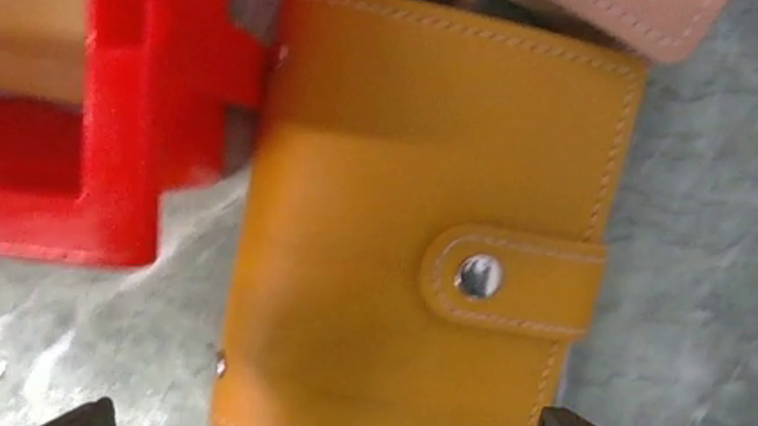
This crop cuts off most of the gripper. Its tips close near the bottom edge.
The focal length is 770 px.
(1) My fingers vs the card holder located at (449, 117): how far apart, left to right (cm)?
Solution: About 2.6 centimeters to the right, I think.
